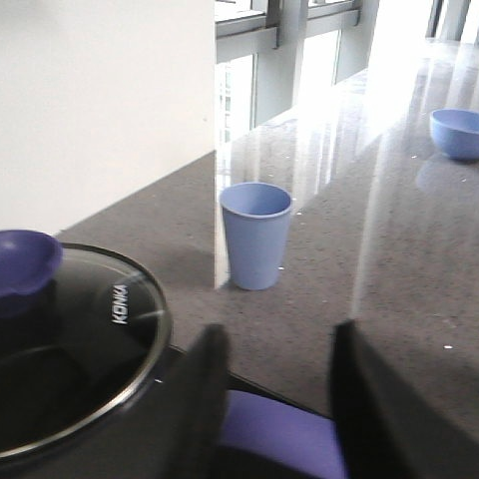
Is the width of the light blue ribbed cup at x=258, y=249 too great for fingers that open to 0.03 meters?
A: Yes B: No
A

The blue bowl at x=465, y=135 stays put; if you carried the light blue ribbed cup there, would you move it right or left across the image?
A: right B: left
A

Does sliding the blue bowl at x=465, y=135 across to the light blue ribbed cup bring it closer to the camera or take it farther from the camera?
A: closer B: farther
A

